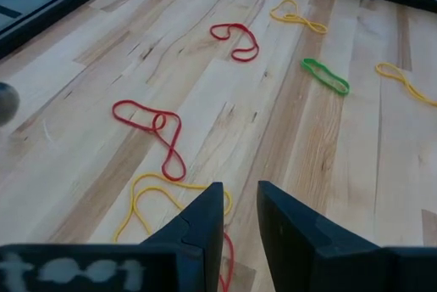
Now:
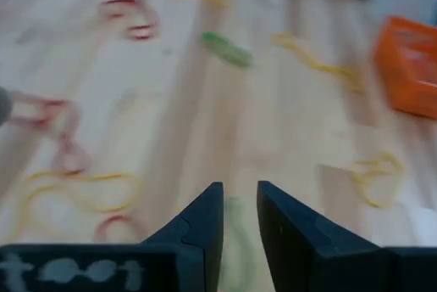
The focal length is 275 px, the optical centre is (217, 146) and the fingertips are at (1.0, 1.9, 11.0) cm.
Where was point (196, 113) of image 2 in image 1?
[290, 137]
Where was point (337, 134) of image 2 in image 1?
out of view
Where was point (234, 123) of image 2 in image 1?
[329, 153]
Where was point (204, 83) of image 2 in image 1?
[300, 108]
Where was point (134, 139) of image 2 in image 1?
[229, 155]
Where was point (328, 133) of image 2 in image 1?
[436, 177]
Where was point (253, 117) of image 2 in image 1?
[350, 149]
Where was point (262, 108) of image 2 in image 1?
[360, 140]
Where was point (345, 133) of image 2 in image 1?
out of view
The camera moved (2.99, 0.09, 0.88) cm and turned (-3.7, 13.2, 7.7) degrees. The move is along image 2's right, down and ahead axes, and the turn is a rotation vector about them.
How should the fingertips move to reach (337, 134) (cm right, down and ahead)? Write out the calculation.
Same point in image 1: out of view, so can't triangulate
Depth: about 32.1 cm
Right of the camera = (x - centre x) * depth / focal length = (337 - 217) * 32.1 / 275 = 14.0 cm
Down from the camera = (y - centre y) * depth / focal length = (134 - 146) * 32.1 / 275 = -1.4 cm
From the fingertips = (right, down, depth) - fingertips = (14.0, -1.4, 32.1) - (1.0, 1.9, 11.0) = (13.0, -3.3, 21.1) cm
Between the fingers? no
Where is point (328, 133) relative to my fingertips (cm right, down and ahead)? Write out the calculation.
Same point in image 1: (436, 177)
Lens distortion: small, but the point shifts too little to triangulate reliably
Depth: about 31.9 cm
Right of the camera = (x - centre x) * depth / focal length = (328 - 217) * 31.9 / 275 = 12.9 cm
Down from the camera = (y - centre y) * depth / focal length = (133 - 146) * 31.9 / 275 = -1.5 cm
From the fingertips = (right, down, depth) - fingertips = (12.9, -1.5, 31.9) - (1.0, 1.9, 11.0) = (11.9, -3.4, 20.9) cm
Between the fingers? no
